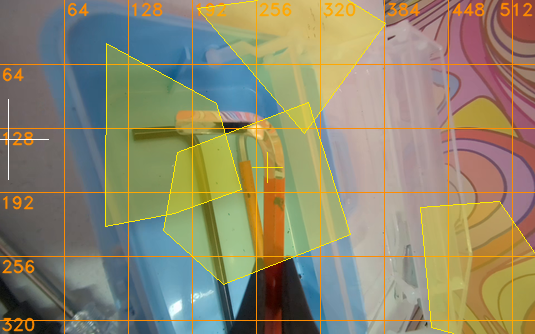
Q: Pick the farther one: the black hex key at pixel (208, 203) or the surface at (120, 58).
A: The black hex key at pixel (208, 203).
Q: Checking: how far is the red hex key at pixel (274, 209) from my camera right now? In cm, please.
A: 8.9 cm.
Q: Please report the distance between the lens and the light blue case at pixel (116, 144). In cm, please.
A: 12.7 cm.
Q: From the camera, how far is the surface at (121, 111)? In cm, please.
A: 13.0 cm.
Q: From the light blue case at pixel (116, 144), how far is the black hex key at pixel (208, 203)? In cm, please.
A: 7.5 cm.
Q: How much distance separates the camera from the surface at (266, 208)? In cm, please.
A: 9.1 cm.
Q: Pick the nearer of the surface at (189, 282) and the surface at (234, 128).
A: The surface at (234, 128).
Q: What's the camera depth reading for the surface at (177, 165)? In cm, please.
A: 15.1 cm.
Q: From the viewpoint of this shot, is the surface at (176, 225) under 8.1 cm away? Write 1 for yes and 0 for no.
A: 0
